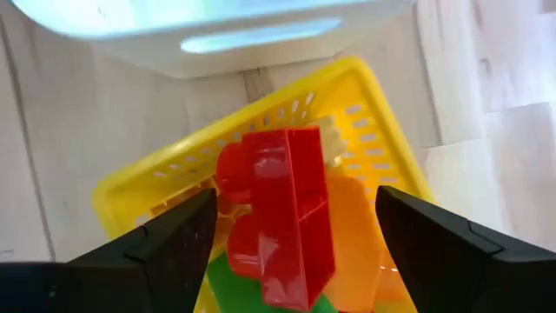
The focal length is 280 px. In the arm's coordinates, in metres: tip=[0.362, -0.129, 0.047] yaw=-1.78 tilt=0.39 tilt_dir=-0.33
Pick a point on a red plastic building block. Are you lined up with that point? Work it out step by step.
Red plastic building block: at (281, 251)
Where the gripper would land: (304, 203)
Offset right in the picture ≈ -0.010 m
Offset up in the picture ≈ -0.014 m
Picture right, in the arm's axes = (cos(yaw), sin(yaw)) = (cos(-1.78), sin(-1.78)) = (-0.208, -0.978)
Picture up, in the arm's axes = (-sin(yaw), cos(yaw)) = (0.978, -0.208)
Move = offset right × picture right + offset up × picture up = -0.010 × (-0.208, -0.978) + (-0.014) × (0.978, -0.208) = (-0.012, 0.013) m
Target = tip + move = (0.362, -0.129) + (-0.012, 0.013) = (0.350, -0.116) m
Distance to move = √((-0.012)² + 0.013²) = 0.018 m
Lined up (within 0.02 m)? 0.018 < 0.02, so yes
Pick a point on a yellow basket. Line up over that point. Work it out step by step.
Yellow basket: at (339, 92)
Where the gripper would land: (304, 203)
Offset right in the picture ≈ 0.017 m
Offset up in the picture ≈ 0.046 m
Picture right, in the arm's axes = (cos(yaw), sin(yaw)) = (cos(-1.78), sin(-1.78)) = (-0.208, -0.978)
Picture up, in the arm's axes = (-sin(yaw), cos(yaw)) = (0.978, -0.208)
Move = offset right × picture right + offset up × picture up = 0.017 × (-0.208, -0.978) + 0.046 × (0.978, -0.208) = (0.041, -0.026) m
Target = tip + move = (0.362, -0.129) + (0.041, -0.026) = (0.403, -0.155) m
Distance to move = √(0.041² + (-0.026)²) = 0.049 m
Already lined up (within 0.02 m)? 0.049 ≥ 0.02, so no
